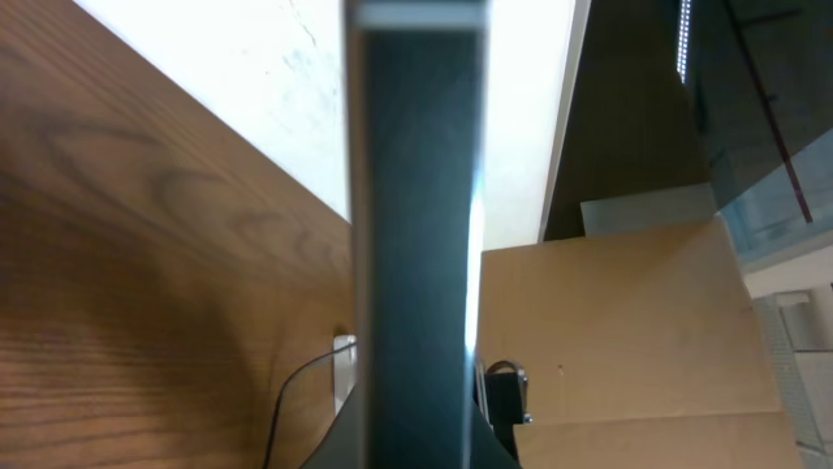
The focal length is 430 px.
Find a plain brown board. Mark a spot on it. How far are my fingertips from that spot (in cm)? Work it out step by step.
Where the fingertips would meet: pixel (416, 385), depth ≈ 9.5 cm
Plain brown board: pixel (617, 312), depth ≈ 97.3 cm
Forward = object depth - fingertip depth = 97.3 - 9.5 = 87.8 cm
Right of the fingertips ≈ 45.6 cm
Down from the fingertips ≈ 14.3 cm
Total distance = sqrt(forward^2 + right^2 + down^2) = sqrt(87.8^2 + 45.6^2 + 14.3^2) = 100.0 cm
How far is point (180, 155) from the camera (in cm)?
38.1
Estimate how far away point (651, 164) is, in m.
1.05
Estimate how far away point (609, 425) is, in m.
0.92
